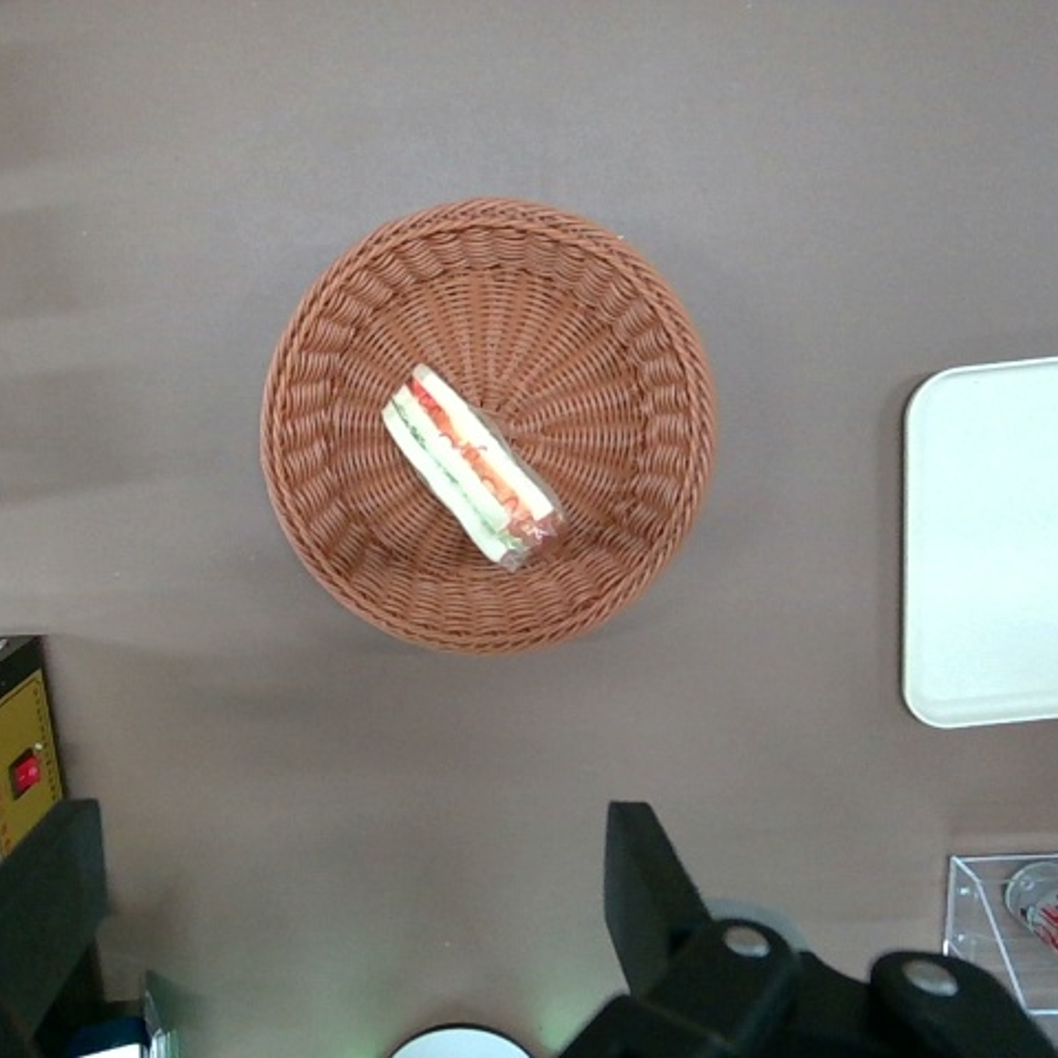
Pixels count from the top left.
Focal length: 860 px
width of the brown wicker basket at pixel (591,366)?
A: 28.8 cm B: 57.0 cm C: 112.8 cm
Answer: A: 28.8 cm
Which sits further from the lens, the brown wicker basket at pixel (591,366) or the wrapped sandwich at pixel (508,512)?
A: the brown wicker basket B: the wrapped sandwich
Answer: A: the brown wicker basket
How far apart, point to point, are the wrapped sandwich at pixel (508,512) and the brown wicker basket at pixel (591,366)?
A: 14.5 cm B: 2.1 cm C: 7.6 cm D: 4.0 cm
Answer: A: 14.5 cm
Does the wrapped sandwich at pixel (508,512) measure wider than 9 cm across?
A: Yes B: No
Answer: B: No
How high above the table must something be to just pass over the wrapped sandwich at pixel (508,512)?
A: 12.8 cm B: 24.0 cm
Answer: A: 12.8 cm
